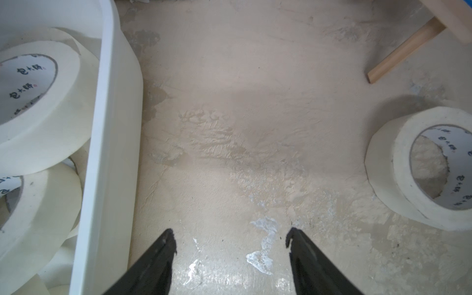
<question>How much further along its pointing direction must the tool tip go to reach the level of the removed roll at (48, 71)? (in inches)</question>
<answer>3.7</answer>
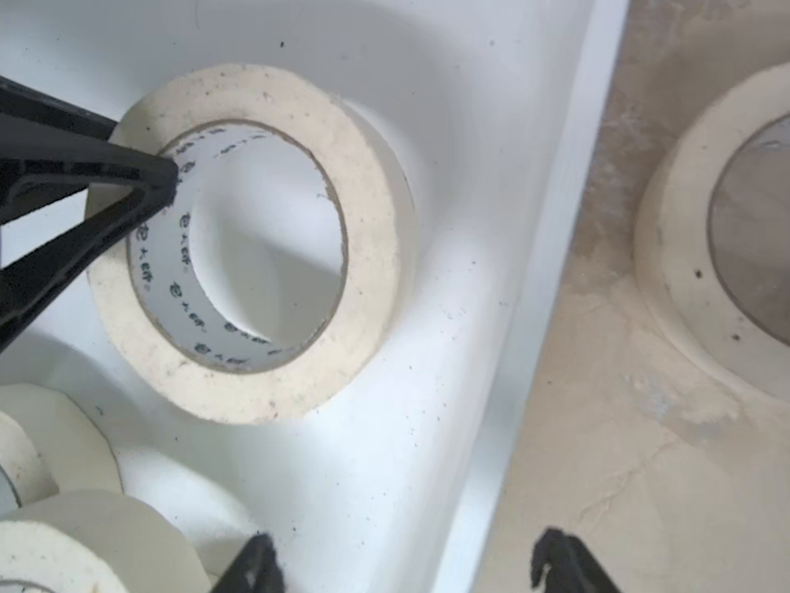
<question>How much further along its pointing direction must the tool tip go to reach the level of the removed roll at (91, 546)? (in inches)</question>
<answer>2.3</answer>
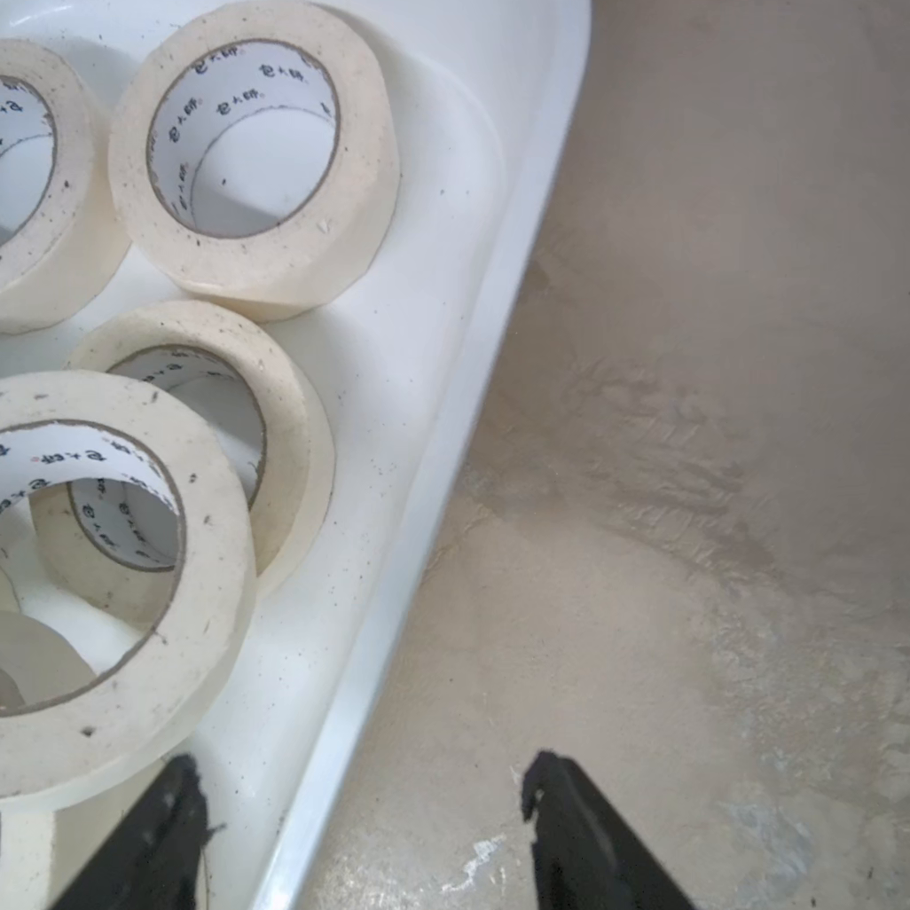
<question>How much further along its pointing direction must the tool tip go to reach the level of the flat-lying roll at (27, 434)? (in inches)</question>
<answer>4.1</answer>
